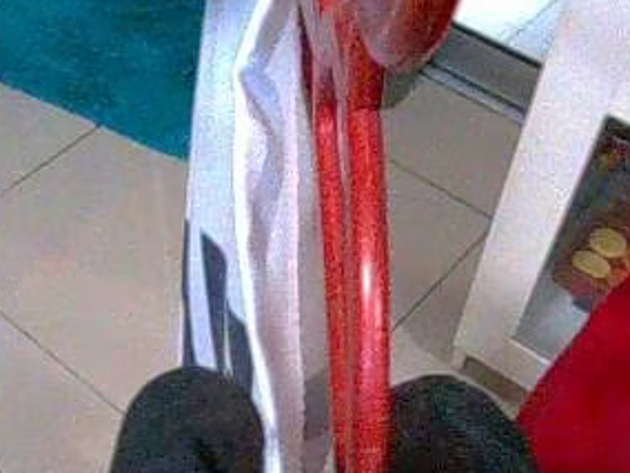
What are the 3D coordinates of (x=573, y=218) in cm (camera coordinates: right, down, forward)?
(22.7, -1.4, 80.6)

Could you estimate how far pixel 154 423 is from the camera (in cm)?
7.7

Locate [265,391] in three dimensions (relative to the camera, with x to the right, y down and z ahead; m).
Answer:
(-0.006, 0.018, 0.102)

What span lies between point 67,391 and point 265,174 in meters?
0.874

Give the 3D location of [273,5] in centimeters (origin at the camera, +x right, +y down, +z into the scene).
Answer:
(-0.6, -3.0, 12.0)

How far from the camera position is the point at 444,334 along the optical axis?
39.36 inches

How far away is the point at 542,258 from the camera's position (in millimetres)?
813

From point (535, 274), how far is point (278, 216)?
74.0 cm

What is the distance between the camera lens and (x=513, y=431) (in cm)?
8.0

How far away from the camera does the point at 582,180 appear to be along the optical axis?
0.758 meters

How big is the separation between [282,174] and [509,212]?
71.5cm

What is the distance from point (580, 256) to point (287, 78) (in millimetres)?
790

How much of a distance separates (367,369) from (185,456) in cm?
1.9

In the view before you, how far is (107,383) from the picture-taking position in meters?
0.939

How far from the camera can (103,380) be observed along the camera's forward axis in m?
0.941

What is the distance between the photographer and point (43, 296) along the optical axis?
39.68 inches

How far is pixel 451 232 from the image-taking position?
3.564 feet

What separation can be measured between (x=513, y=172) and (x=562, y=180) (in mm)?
45
